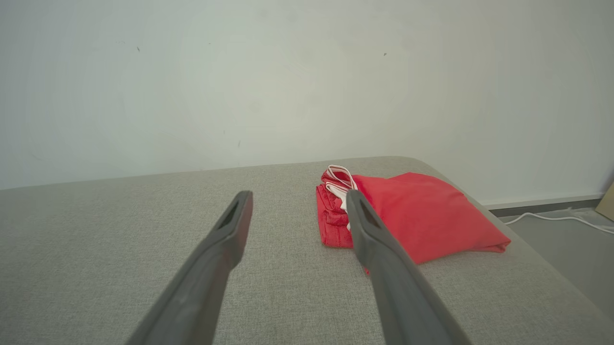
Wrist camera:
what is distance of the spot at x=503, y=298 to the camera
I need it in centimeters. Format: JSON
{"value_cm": 22.0}
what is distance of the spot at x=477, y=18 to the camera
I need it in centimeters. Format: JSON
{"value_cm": 52.1}
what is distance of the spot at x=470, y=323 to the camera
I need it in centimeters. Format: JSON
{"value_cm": 20.1}
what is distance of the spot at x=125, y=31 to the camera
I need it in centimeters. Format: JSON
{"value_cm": 48.1}
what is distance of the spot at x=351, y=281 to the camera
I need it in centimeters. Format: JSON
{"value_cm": 23.5}
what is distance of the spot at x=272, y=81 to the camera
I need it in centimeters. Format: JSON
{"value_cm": 54.7}
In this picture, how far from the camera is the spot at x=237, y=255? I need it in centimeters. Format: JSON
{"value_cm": 8.4}
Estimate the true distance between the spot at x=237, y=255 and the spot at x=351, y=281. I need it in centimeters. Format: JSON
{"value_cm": 18.6}
